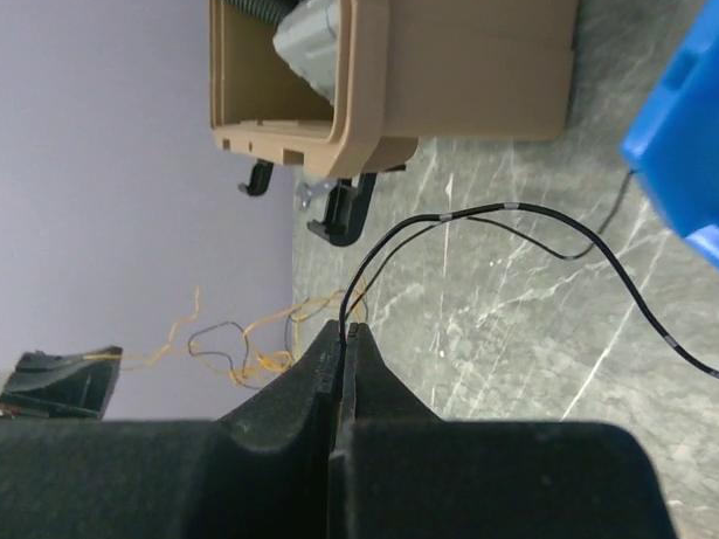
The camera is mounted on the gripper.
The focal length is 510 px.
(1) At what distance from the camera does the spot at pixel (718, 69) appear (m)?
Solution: 0.157
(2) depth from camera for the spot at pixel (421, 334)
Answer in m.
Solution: 0.542
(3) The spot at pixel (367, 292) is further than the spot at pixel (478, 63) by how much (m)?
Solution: 0.373
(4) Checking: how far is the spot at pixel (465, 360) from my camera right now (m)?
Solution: 0.468
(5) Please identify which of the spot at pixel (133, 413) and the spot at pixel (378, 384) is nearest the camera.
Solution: spot at pixel (378, 384)
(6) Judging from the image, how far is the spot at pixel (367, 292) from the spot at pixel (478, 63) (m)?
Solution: 0.405
